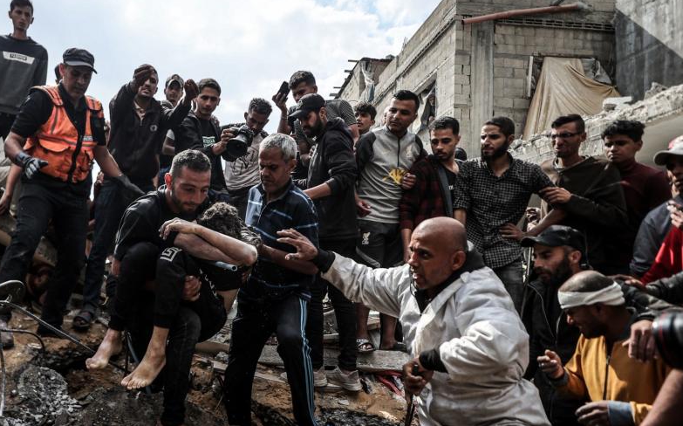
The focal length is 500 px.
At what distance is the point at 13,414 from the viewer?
10.5 feet

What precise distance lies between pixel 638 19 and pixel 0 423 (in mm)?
15782

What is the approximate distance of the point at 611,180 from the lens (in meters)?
4.09

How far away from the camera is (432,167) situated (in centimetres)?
449

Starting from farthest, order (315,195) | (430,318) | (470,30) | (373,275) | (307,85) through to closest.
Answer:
(470,30), (307,85), (315,195), (373,275), (430,318)

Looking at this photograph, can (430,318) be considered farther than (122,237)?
No

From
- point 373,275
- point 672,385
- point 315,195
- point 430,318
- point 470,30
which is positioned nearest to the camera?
point 672,385

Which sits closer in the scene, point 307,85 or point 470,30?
point 307,85

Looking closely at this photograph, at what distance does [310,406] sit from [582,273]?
73.9 inches

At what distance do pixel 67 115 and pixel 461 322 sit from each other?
354 cm

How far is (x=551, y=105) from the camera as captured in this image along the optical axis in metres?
13.6

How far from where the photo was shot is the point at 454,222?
278 centimetres

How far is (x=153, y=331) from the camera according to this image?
311 centimetres

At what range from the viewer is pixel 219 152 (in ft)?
16.3

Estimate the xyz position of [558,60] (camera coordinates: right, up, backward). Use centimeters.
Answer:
(608, 428, -1436)

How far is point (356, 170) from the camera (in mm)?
4193

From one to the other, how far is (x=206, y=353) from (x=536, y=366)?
9.05 feet

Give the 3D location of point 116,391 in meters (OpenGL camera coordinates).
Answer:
(-1.57, -1.24, -3.44)

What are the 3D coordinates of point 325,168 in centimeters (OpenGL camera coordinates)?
(-14, 38, -427)

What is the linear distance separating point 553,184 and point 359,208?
1611mm

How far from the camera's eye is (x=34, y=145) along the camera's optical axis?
3.98 m

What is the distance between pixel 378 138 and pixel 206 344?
2.44m
